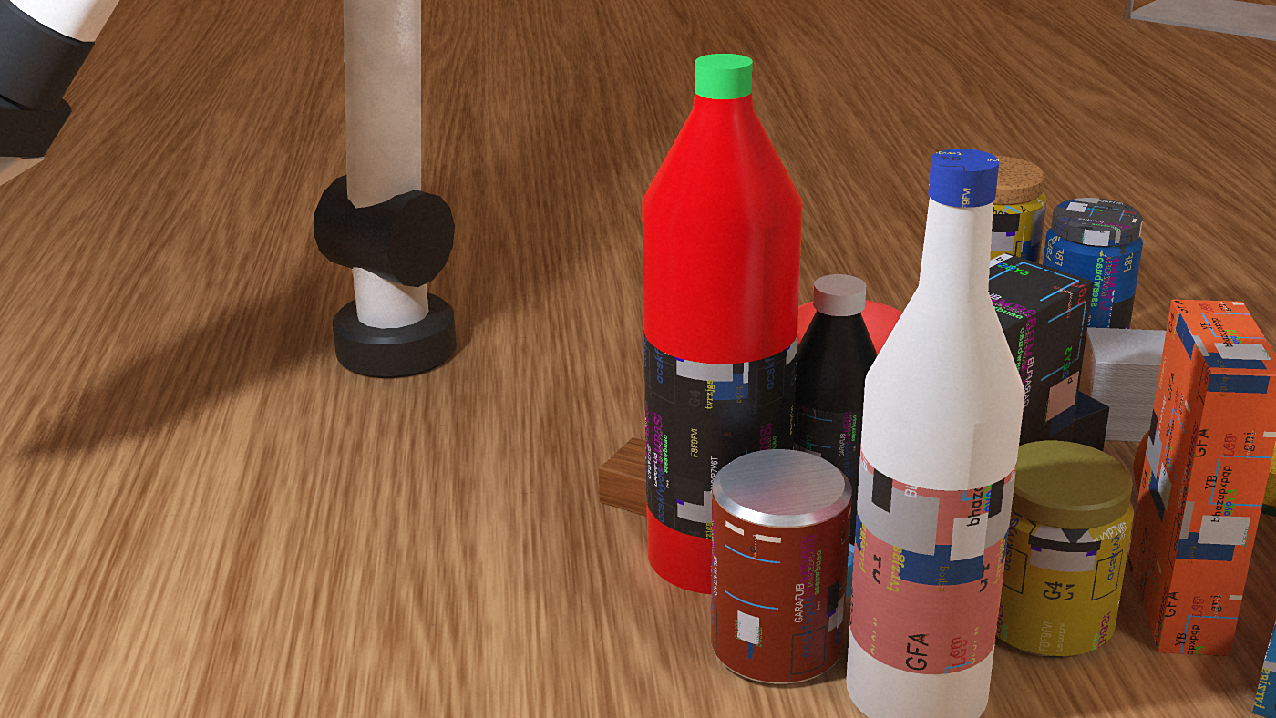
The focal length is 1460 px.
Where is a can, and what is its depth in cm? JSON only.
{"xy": [779, 565], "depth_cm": 75.5}
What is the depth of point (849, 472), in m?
0.87
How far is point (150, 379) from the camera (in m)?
1.12
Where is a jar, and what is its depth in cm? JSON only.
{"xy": [1065, 549], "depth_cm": 77.3}
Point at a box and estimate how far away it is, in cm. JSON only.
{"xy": [1204, 475], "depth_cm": 76.0}
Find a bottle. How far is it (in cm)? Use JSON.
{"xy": [937, 471], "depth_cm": 68.6}
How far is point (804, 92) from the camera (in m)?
1.76
